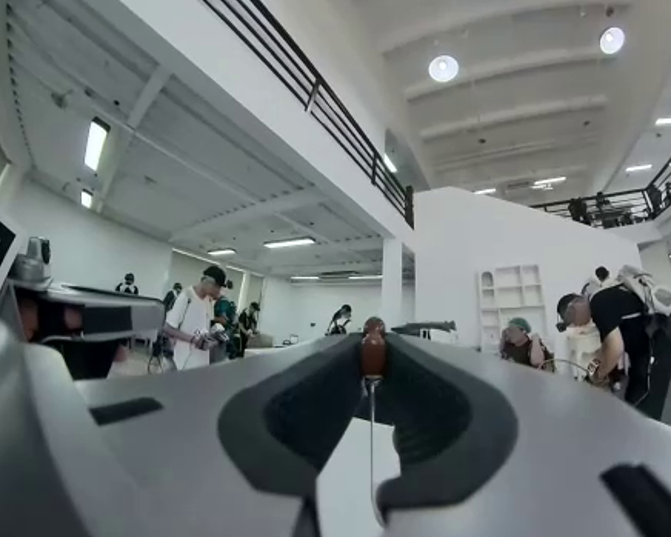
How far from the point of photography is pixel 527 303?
304.6 cm

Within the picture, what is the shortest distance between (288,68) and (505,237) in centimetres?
424.5

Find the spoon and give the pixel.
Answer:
[371,357]

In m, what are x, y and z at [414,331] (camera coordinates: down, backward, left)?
(0.823, -2.839, -0.972)

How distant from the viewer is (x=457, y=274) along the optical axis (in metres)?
3.86

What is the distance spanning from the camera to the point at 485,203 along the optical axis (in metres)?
3.76

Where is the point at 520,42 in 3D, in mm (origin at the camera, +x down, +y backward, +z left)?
(-4774, -2483, -3933)

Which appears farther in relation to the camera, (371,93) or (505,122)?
(505,122)

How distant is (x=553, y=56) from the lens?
2358mm

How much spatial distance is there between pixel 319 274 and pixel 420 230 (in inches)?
162.09

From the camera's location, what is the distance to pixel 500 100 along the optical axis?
4.11 m

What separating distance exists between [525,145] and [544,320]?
19.469ft

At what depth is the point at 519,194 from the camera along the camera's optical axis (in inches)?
278.58

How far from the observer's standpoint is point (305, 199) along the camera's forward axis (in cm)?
292.8

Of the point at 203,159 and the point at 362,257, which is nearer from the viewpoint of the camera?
the point at 203,159

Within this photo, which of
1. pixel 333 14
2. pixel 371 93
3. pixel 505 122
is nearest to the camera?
pixel 333 14

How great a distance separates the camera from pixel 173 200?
374.9 cm

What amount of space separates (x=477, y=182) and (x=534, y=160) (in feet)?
7.66
